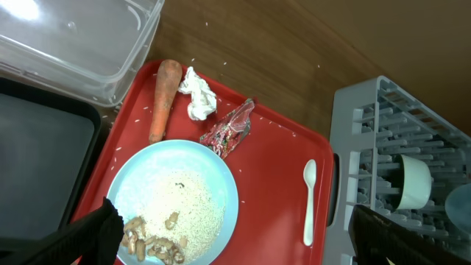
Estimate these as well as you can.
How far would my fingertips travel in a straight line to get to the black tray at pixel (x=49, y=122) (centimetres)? 31.0 cm.
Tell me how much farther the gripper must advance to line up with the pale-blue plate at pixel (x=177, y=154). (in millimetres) Roughly 234 mm ahead of the tips.
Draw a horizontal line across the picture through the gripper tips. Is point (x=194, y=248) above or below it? In the picture, point (x=194, y=248) is below the gripper tips.
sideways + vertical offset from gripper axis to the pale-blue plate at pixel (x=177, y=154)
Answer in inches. Go 3.4 in left and 4.5 in down.
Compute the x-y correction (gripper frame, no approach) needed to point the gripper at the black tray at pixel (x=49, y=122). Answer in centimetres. It's 23.3 cm left and 4.6 cm down.
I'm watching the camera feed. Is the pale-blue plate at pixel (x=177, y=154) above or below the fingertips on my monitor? The pale-blue plate at pixel (x=177, y=154) appears above the fingertips in the photo.
